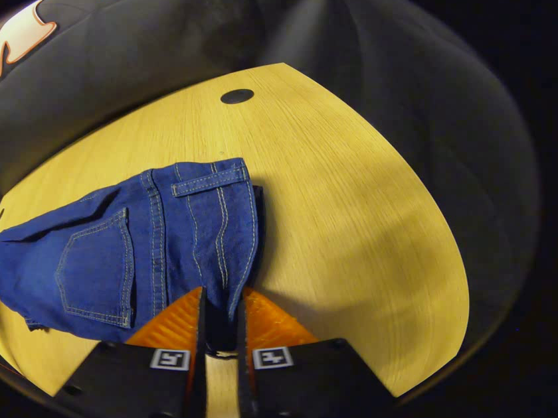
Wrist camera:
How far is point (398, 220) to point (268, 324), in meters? roughly 0.148m
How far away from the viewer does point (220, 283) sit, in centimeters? The depth is 13.0cm.
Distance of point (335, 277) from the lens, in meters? Roughly 0.153m.
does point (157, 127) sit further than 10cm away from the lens yep
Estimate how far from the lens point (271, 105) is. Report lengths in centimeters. That's 28.6cm.
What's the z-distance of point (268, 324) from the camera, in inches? The camera is 3.6in from point (268, 324).
